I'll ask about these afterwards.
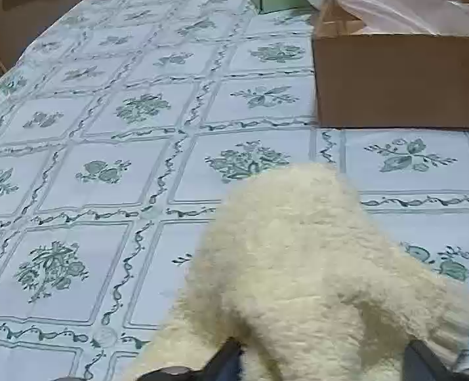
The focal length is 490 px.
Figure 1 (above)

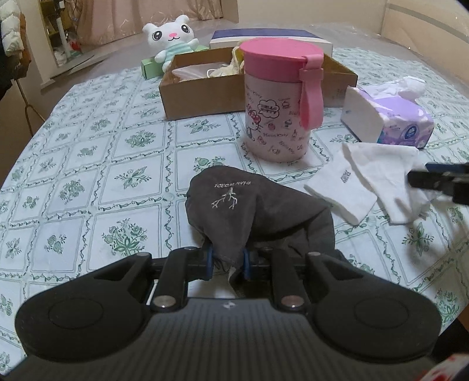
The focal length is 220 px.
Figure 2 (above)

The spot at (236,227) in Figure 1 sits 5.6 inches from the camera.
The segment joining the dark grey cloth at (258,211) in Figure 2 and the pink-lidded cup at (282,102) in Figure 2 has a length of 4.9 inches.
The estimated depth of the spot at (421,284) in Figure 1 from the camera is 5.4 inches.
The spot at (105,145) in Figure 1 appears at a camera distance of 14.0 inches.
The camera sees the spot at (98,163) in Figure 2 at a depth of 11.3 inches.
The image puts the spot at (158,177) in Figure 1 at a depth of 12.2 inches.
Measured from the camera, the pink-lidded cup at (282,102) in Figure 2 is 8.2 inches away.
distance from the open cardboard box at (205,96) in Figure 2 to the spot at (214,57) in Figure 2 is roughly 8.3 inches
